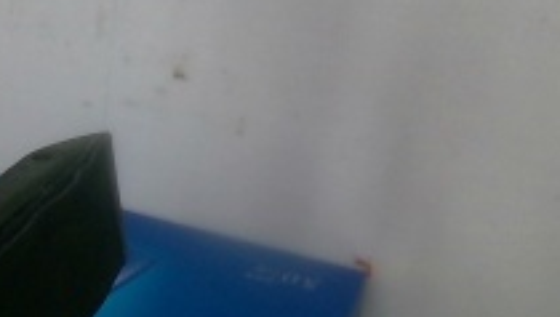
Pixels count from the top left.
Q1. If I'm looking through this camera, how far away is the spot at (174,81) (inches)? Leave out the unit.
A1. 11.8

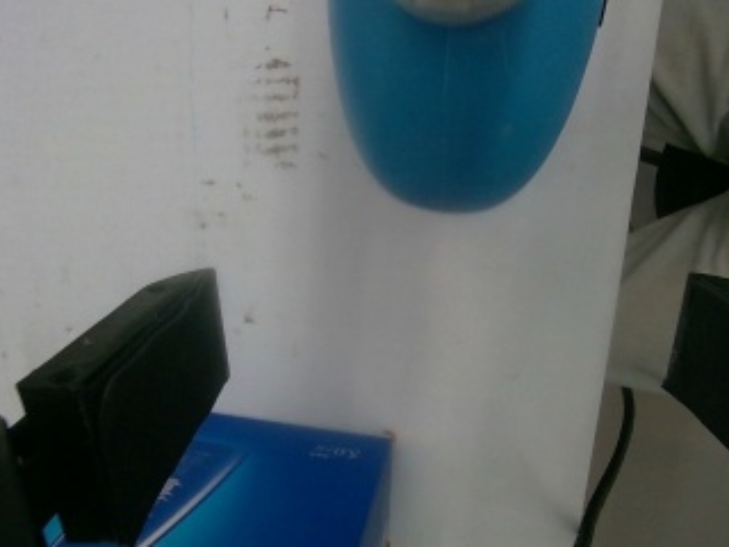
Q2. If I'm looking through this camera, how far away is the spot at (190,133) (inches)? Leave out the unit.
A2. 14.0

